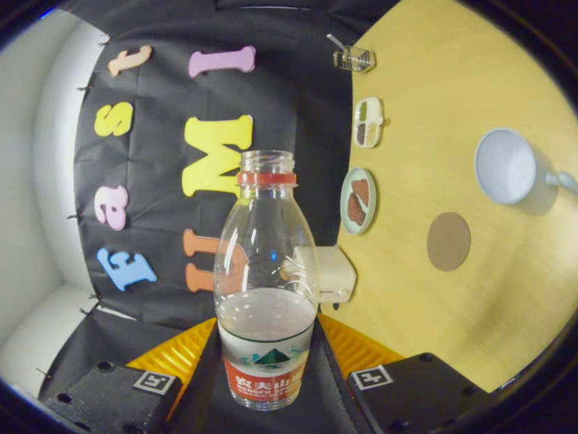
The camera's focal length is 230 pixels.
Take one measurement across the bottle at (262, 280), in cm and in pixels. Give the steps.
Actual size ≈ 5.3 cm
Edge pixels: (213, 280), (317, 280)
Size in the image = 317 − 213 = 104 px
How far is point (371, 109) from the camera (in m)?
0.531
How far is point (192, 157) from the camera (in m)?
0.858
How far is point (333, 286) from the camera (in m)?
0.584
